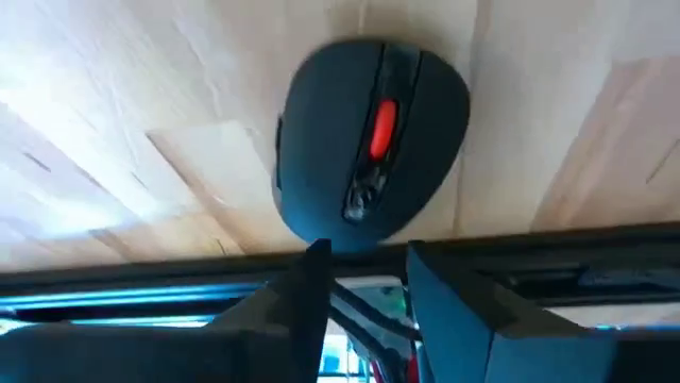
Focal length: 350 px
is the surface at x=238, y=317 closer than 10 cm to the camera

yes

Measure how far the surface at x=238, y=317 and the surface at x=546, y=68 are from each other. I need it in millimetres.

120 mm

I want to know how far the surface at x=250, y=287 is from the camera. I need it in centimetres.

21.8 cm

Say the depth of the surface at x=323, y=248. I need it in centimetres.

9.5 cm

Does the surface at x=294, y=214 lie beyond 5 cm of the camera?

yes

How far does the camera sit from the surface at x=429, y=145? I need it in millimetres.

112 mm

